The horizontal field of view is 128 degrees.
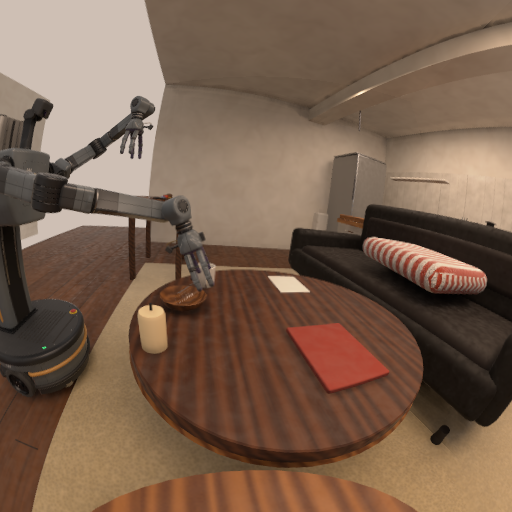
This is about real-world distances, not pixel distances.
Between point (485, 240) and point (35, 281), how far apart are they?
3.883 m

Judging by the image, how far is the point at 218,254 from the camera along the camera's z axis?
3407mm

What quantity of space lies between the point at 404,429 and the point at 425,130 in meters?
4.768

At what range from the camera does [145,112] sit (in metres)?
0.889

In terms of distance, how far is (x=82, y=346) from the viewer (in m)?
0.816

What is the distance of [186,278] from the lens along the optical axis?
3.576 feet

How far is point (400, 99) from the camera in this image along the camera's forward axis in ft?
7.876

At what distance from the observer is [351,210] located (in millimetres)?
3489

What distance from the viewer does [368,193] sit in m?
3.478

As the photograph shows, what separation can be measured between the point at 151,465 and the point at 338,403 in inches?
26.89

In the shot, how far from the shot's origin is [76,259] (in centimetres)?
232.0

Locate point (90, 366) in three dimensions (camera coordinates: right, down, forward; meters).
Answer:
(-0.862, 0.576, 0.874)

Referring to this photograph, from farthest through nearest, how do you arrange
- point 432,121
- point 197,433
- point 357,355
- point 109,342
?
point 432,121 > point 109,342 > point 357,355 > point 197,433

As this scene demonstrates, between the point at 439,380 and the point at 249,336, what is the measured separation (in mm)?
859

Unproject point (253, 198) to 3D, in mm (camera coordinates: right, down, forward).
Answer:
(-44, -1011, 3935)

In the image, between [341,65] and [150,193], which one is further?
[150,193]

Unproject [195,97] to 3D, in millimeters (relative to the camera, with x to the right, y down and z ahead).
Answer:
(-1039, -2722, 3179)

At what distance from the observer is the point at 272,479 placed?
0.270 metres

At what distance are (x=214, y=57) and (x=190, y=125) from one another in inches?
51.69

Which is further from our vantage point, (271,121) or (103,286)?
(271,121)

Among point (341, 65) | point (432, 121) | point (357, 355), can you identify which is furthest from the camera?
point (432, 121)

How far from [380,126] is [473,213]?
2538 millimetres

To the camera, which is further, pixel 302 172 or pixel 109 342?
pixel 302 172
